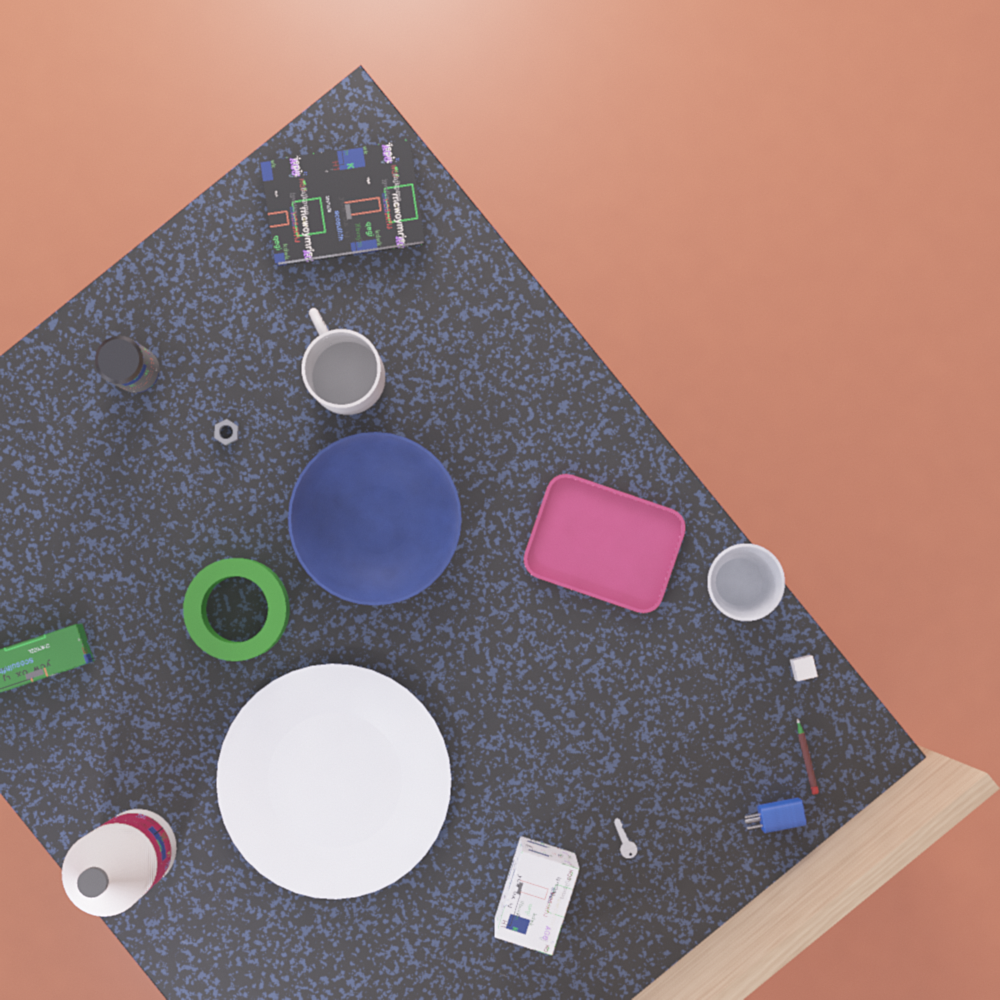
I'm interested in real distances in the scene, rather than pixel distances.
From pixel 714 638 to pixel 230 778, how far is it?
574mm

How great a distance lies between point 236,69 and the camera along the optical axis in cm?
337.2

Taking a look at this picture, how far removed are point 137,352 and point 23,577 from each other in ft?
1.04

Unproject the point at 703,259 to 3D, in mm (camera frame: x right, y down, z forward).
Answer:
(288, -340, 3365)

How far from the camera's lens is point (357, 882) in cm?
270.0

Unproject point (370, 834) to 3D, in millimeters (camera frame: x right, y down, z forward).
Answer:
(-148, 381, 2713)

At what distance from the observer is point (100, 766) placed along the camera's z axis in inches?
107.06

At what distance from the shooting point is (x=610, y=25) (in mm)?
3375

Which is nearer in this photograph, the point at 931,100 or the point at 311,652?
the point at 311,652

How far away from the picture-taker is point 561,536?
2725 millimetres

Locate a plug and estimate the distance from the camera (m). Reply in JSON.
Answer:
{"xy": [779, 815], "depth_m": 2.681}

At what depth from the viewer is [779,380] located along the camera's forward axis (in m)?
3.36

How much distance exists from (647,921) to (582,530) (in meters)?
0.45

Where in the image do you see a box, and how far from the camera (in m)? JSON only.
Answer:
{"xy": [536, 895], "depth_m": 2.572}

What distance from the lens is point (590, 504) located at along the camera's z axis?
107.34 inches

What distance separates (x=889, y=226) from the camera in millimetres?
3367

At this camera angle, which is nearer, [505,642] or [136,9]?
[505,642]

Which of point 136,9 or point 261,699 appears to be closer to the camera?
point 261,699

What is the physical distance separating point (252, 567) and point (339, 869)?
14.10 inches
